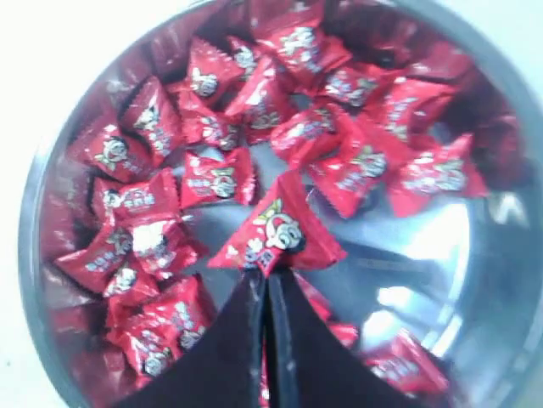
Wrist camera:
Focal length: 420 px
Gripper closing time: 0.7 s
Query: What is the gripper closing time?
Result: 0.7 s
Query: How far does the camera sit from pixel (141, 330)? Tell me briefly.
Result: Pixel (141, 330) appears at a camera distance of 21.6 centimeters.
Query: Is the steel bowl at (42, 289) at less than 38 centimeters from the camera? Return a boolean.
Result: True
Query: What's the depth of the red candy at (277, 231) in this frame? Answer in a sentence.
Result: The red candy at (277, 231) appears at a camera distance of 11.2 centimeters.
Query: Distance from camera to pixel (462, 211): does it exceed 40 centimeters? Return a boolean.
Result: False
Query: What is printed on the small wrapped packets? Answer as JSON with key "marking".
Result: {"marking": "white cartoon figure and lettering"}
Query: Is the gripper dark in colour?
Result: Yes, it's dark.
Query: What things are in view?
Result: Red wrapped candies, metal bowl, dark gripper, white surface
